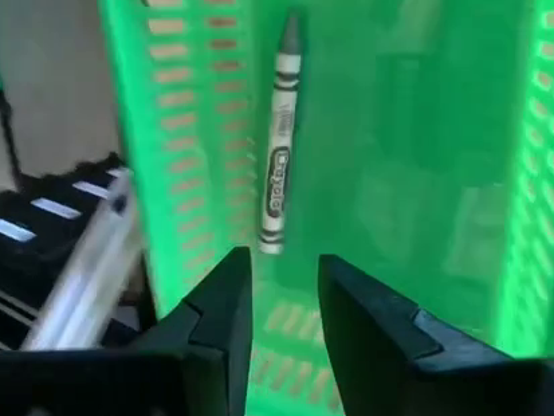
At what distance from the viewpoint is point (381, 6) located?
0.425ft

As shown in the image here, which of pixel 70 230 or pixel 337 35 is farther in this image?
pixel 70 230

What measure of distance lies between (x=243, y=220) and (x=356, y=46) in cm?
7.5

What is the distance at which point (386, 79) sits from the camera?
0.137 m

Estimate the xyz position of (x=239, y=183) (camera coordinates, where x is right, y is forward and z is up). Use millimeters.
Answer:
(-14, 165, 10)

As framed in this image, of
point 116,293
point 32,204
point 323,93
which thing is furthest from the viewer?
point 32,204

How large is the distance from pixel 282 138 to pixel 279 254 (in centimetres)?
5.1

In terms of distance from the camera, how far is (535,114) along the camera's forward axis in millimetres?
114

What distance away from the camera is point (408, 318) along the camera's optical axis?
73mm

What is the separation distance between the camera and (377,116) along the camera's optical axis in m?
0.143

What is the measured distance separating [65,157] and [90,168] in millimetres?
1195

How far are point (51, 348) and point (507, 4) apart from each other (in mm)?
208

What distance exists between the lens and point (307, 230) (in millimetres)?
171

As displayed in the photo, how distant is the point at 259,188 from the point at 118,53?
76 millimetres

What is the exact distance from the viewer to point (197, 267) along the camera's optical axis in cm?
15.6

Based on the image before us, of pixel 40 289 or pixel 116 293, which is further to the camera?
pixel 40 289

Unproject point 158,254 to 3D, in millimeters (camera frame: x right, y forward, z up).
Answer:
(-38, 140, -15)

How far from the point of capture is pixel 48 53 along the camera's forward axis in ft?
4.334

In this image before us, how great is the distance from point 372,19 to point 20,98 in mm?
1651

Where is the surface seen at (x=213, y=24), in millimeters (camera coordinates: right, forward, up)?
(-20, 138, 59)

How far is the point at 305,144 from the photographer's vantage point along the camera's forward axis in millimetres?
159

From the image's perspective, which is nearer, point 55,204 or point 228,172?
point 228,172

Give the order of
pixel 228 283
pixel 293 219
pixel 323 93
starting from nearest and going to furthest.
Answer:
pixel 228 283 → pixel 323 93 → pixel 293 219
